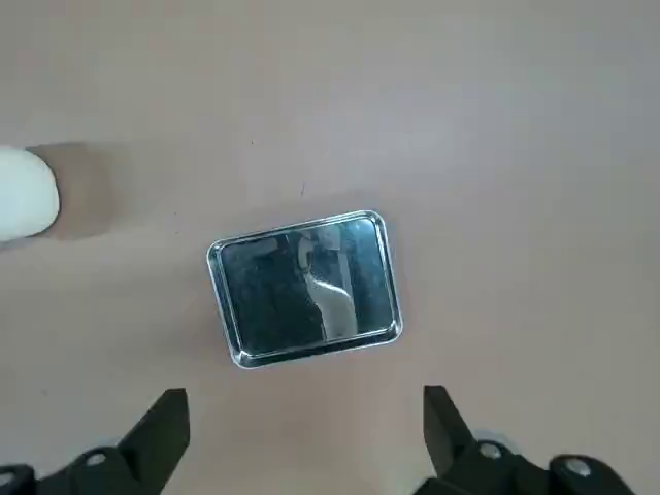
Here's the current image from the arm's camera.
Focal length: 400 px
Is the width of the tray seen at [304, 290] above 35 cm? No.
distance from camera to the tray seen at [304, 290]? Roughly 601 mm.
